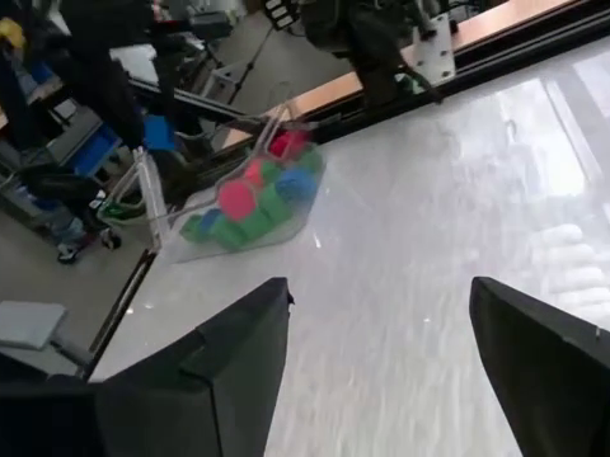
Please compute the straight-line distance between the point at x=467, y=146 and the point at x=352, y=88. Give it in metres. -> 0.246 m.
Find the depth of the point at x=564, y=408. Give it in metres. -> 0.065 m.
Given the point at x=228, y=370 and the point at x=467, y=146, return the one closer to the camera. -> The point at x=228, y=370.
